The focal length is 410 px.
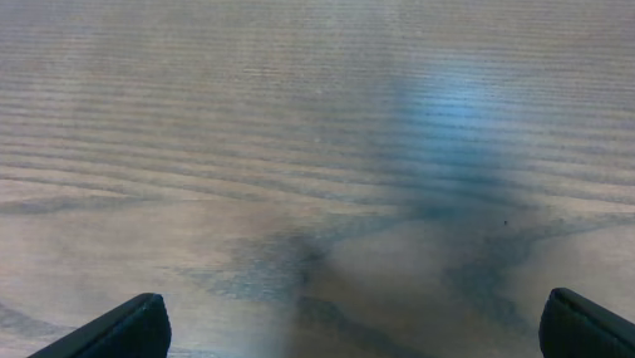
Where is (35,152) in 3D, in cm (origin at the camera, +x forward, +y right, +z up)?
(23.1, -15.3, 1.5)

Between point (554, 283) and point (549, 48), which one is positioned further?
point (549, 48)

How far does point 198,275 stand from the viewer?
19.4cm

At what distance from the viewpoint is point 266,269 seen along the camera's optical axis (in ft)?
0.628

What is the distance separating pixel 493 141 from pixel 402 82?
2.33 inches

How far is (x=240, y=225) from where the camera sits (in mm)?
201

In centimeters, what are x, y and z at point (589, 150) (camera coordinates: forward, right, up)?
(19.5, 13.8, 1.5)

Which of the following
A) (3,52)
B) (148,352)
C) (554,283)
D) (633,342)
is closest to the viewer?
(633,342)

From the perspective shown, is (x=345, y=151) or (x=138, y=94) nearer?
(x=345, y=151)

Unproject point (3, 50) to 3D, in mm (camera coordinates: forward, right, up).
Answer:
(265, -196, 80)

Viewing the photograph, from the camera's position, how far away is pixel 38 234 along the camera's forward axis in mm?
212

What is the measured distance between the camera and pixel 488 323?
0.560 ft

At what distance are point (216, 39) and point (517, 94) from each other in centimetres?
17.9

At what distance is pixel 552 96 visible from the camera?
21.0cm

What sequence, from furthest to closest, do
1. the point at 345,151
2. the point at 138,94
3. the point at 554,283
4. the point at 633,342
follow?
1. the point at 138,94
2. the point at 345,151
3. the point at 554,283
4. the point at 633,342

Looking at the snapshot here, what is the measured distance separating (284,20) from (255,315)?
0.172 meters

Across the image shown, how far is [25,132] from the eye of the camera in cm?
23.8

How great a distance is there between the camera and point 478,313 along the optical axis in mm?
173

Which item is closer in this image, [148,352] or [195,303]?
[148,352]

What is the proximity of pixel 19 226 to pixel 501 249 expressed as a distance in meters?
0.236

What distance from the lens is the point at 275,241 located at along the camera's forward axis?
7.71 inches

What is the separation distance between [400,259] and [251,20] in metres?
0.171

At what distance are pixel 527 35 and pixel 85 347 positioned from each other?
25.1cm
